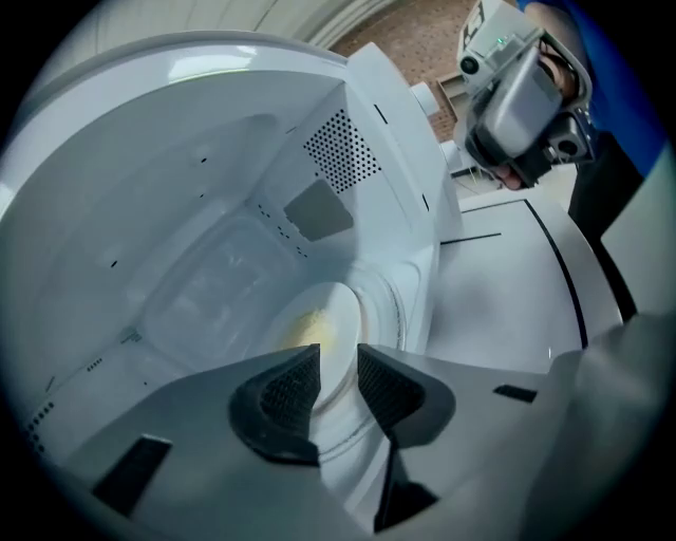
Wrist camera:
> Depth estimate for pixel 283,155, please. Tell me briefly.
Pixel 283,155 lies at roughly 15.3 centimetres from the camera.
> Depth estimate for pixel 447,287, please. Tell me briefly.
Pixel 447,287 lies at roughly 16.6 centimetres from the camera.
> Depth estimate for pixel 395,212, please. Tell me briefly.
Pixel 395,212 lies at roughly 15.3 centimetres from the camera.
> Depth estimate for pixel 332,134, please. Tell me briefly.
Pixel 332,134 lies at roughly 11.7 centimetres from the camera.
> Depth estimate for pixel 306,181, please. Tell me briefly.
Pixel 306,181 lies at roughly 17.0 centimetres from the camera.
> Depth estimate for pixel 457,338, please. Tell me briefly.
Pixel 457,338 lies at roughly 12.3 centimetres from the camera.
